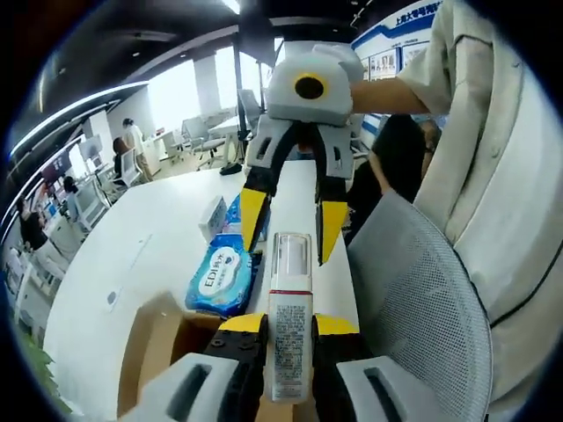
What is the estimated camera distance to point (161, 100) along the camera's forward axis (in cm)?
285.8

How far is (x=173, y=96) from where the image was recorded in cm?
288.5

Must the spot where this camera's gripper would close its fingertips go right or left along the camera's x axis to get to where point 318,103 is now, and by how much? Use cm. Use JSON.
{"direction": "right", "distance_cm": 2.6}

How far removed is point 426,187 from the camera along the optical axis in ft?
0.786

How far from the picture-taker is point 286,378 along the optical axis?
8.4 cm

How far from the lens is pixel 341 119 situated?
141 mm

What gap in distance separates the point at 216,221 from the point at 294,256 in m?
0.365

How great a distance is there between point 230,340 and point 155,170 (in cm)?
412.0

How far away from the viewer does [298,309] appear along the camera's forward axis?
0.103 m

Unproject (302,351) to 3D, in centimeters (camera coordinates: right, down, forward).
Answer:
(0.7, 7.0, 9.0)

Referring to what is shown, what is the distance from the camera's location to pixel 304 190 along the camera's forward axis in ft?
1.911

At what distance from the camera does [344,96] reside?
121 millimetres

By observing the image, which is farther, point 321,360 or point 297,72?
point 297,72

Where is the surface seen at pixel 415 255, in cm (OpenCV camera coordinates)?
(19.3, 4.0, 23.7)

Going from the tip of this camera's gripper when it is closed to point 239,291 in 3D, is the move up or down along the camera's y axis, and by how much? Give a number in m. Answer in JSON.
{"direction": "down", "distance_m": 0.053}

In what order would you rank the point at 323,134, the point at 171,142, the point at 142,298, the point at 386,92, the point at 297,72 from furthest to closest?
the point at 171,142, the point at 142,298, the point at 386,92, the point at 323,134, the point at 297,72

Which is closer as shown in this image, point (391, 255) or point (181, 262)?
point (391, 255)

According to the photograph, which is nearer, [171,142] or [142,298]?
[142,298]

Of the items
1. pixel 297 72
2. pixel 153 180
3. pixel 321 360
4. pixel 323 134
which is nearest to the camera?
pixel 321 360

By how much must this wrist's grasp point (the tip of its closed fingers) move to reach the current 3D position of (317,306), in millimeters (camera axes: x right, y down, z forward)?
(49, 84, 178)

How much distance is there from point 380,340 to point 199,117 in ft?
11.607

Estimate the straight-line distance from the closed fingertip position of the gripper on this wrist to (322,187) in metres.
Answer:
0.089

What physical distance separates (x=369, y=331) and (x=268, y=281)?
0.705 feet

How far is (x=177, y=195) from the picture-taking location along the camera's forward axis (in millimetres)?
643

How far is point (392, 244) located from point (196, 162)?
3.593m

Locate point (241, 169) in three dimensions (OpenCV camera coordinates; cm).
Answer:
(-20.8, -25.7, 74.3)

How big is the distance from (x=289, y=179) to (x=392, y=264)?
0.468 meters
